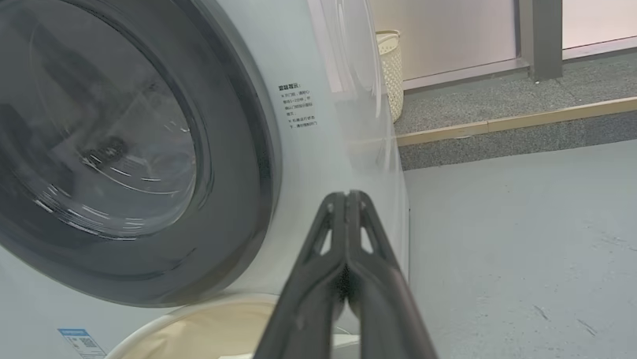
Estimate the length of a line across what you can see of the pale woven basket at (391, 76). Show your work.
Real size ≈ 25.6 cm
Edges: (387, 30), (395, 120)
Size in the image = sqrt((395 - 387)^2 + (120 - 30)^2) = 90 px
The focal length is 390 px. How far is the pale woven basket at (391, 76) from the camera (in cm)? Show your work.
Depth = focal length * real size / size in the image = 390 * 25.6 / 90 = 110.9 cm
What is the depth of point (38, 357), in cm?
85.9
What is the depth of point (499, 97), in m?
1.15
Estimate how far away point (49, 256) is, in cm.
52.3
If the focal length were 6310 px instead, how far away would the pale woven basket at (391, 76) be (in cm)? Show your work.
Depth = focal length * real size / size in the image = 6310 * 25.6 / 90 = 1794.8 cm
